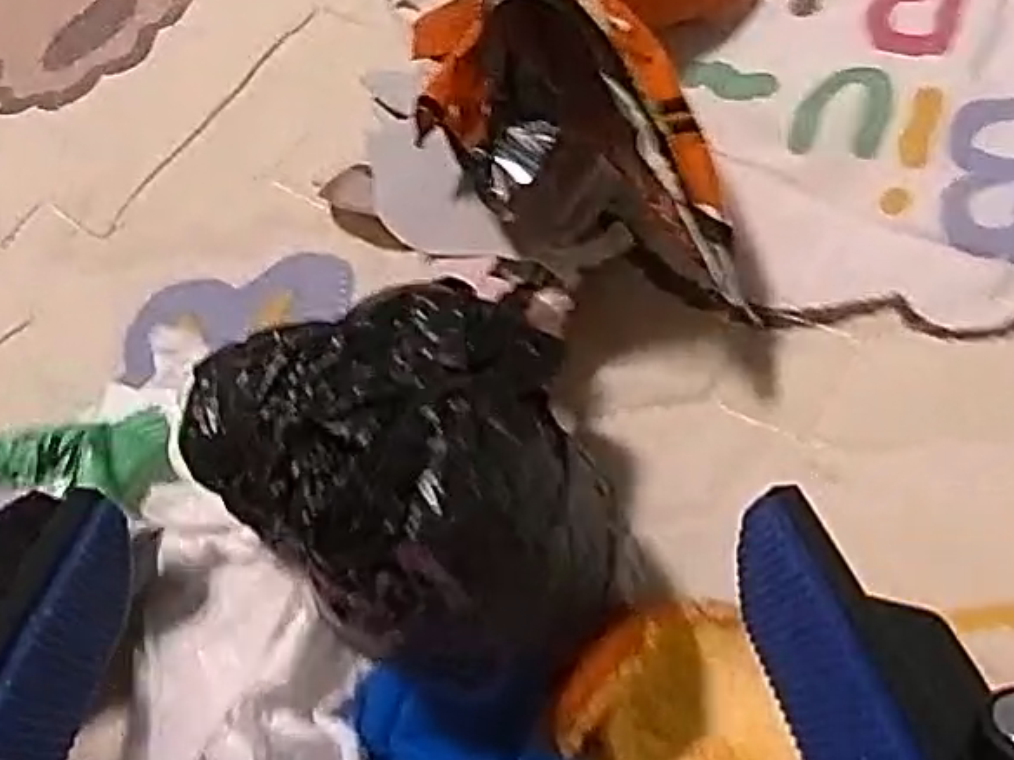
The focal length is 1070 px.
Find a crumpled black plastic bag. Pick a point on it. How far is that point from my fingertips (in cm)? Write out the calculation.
Where the fingertips would meet: at (444, 517), depth ≈ 12.9 cm
Crumpled black plastic bag: at (405, 471), depth ≈ 14.9 cm
Ahead = object depth − fingertip depth = 14.9 − 12.9 = 2.0 cm
Right of the fingertips ≈ -0.5 cm
Down from the fingertips ≈ -0.1 cm
Distance = √(ahead² + right² + down²) = √(2.0² + (-0.5)² + (-0.1)²) = 2.1 cm
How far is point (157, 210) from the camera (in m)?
0.31
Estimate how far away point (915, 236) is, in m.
0.21
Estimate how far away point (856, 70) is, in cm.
24.4
